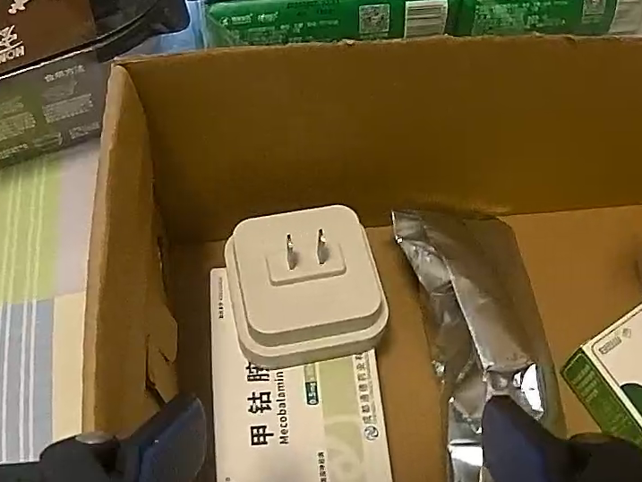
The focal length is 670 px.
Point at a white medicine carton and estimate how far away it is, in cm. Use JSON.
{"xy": [300, 445], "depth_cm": 26.2}
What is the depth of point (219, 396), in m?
0.271
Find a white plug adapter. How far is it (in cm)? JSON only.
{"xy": [305, 283], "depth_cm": 27.9}
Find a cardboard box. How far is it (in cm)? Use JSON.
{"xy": [323, 121], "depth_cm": 27.2}
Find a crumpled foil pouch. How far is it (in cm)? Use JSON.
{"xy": [479, 318], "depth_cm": 26.8}
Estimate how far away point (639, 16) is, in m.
0.367
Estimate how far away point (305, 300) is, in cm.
27.6
